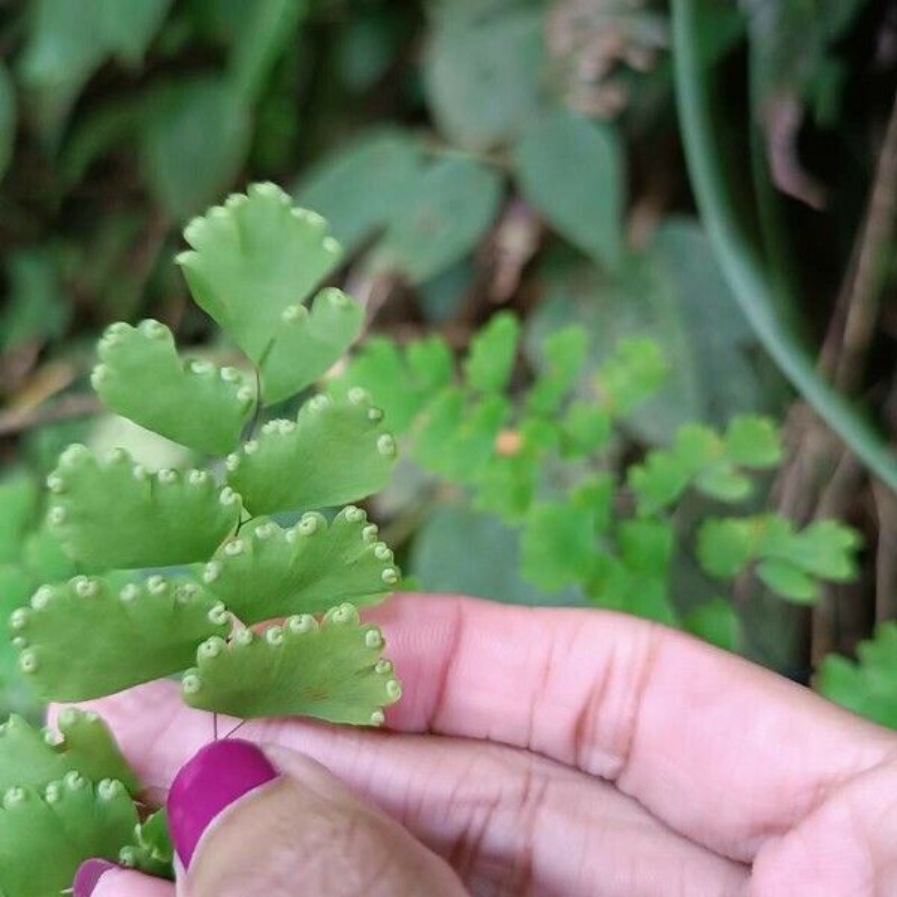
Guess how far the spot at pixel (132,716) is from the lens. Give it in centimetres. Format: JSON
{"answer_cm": 19}
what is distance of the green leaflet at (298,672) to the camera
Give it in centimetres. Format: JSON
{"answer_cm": 17}
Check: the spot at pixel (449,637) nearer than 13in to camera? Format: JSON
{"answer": true}
